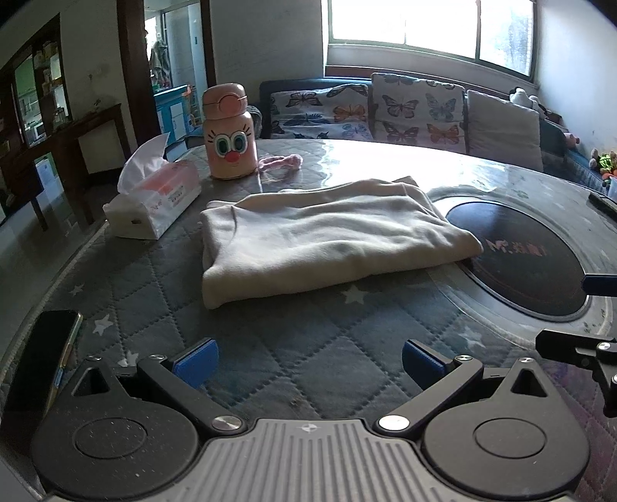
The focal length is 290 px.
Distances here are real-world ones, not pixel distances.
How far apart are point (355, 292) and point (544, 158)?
7.185 ft

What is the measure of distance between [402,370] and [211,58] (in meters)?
2.263

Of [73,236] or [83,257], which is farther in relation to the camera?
[73,236]

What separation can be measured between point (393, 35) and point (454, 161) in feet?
7.886

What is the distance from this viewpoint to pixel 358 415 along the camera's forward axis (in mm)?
167

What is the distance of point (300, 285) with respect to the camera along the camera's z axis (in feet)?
0.785

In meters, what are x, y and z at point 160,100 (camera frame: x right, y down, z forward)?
(-1.652, -1.872, 2.417)

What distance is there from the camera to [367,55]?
191.1cm

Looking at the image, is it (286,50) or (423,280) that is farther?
(286,50)

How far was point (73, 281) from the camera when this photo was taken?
26.3 centimetres

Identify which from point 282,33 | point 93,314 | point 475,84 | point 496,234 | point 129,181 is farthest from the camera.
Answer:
point 475,84

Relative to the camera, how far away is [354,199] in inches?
12.77

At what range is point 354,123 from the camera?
1544mm

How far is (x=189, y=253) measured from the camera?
294 mm

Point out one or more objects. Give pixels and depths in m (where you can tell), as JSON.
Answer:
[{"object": "cream garment", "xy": [319, 239], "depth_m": 0.272}, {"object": "pink strap", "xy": [279, 162], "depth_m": 0.423}, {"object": "hotplate", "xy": [520, 255], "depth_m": 0.286}, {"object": "quilted grey table cover", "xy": [270, 355], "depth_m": 0.203}, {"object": "dark phone", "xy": [42, 363]}, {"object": "tissue box", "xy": [154, 199], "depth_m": 0.296}]

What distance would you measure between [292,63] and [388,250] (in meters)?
1.947

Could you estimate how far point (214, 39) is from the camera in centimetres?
145.8

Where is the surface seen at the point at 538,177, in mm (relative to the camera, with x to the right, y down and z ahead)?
(539, -221, 490)
